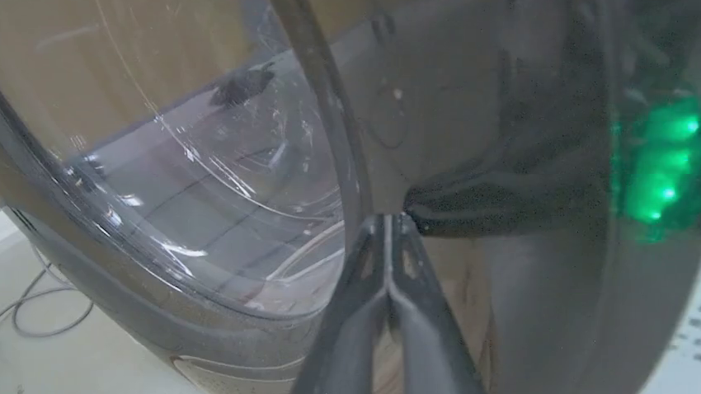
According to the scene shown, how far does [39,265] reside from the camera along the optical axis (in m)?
0.898

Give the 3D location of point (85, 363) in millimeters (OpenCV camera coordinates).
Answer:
(-438, 277, 683)

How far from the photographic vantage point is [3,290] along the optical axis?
33.38 inches

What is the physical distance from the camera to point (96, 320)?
0.756 meters

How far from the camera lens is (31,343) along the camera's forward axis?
28.83 inches

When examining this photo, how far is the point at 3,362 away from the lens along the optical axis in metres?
0.706

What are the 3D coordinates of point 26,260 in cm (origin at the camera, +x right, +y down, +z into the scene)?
(-70.6, 14.0, 91.3)

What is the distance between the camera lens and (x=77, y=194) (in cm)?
34.1

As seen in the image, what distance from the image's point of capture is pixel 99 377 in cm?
66.2

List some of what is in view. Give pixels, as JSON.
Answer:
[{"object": "washing machine door", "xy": [186, 158]}]

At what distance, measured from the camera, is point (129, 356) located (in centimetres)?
68.6
